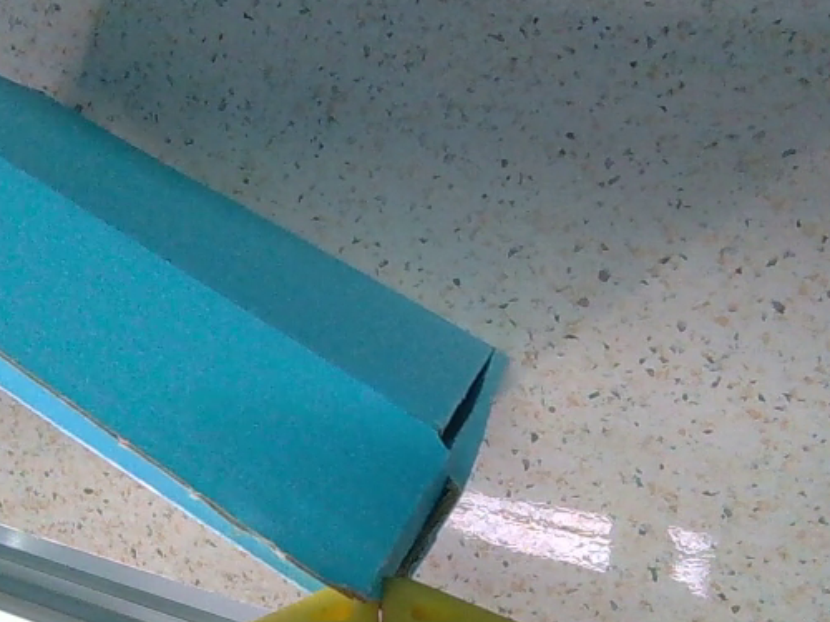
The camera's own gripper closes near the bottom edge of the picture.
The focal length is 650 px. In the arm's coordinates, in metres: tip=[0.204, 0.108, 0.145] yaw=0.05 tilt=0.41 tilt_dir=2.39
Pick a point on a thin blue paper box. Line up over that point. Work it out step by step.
Thin blue paper box: at (206, 349)
Where the gripper would land: (496, 408)
Offset right in the picture ≈ -0.025 m
Offset up in the picture ≈ 0.037 m
Picture right, in the arm's axes = (cos(yaw), sin(yaw)) = (cos(0.05), sin(0.05)) = (0.999, 0.050)
Picture up, in the arm's axes = (-sin(yaw), cos(yaw)) = (-0.050, 0.999)
Move = offset right × picture right + offset up × picture up = -0.025 × (0.999, 0.050) + 0.037 × (-0.050, 0.999) = (-0.027, 0.036) m
New position = tip + move = (0.204, 0.108) + (-0.027, 0.036) = (0.177, 0.144) m
Length of the move = √((-0.027)² + 0.036²) = 0.045 m
Lined up already (within 0.02 m)? 0.045 ≥ 0.02, so no
